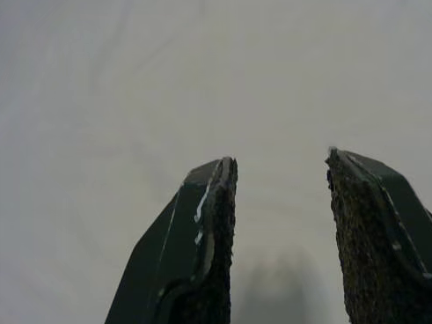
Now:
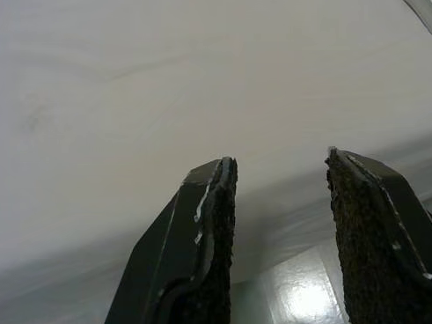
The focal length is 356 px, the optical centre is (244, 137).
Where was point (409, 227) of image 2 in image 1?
on the gripper
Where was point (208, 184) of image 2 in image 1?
on the gripper
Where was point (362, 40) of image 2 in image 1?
out of view
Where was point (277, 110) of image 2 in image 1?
out of view
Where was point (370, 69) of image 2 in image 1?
out of view
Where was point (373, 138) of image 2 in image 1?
out of view
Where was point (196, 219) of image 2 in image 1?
on the gripper
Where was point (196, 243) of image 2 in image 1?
on the gripper
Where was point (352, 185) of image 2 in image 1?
on the gripper
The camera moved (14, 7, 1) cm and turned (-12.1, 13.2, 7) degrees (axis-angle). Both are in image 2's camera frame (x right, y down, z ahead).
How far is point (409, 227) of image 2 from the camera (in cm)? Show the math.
In image 1: it moves with the camera, so can't triangulate
Depth by eye ~ 6.6 cm
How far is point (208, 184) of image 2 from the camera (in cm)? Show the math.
In image 1: it moves with the camera, so can't triangulate
Depth by eye ~ 8.0 cm
